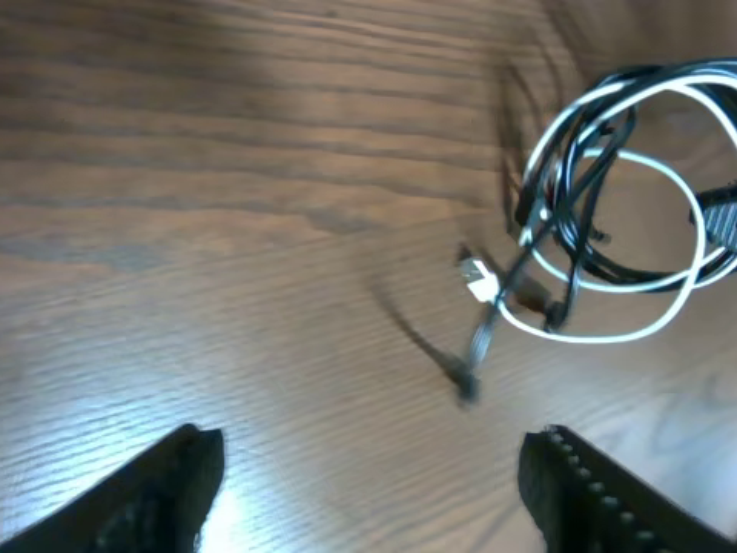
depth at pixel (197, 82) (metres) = 0.19
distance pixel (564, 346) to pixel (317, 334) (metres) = 0.18
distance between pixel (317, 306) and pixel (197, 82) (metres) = 0.10
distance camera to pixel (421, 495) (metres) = 0.27
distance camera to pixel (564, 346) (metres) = 0.32
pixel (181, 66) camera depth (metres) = 0.19
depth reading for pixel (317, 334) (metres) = 0.22
